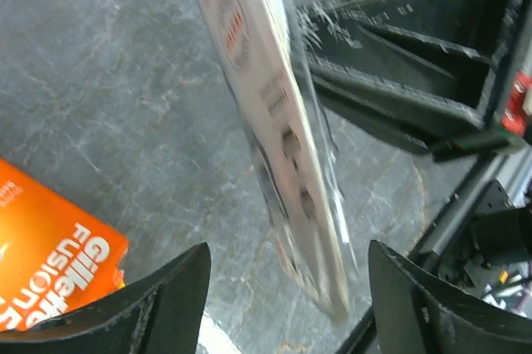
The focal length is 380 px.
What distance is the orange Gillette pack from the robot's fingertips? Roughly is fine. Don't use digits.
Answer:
fifteen centimetres
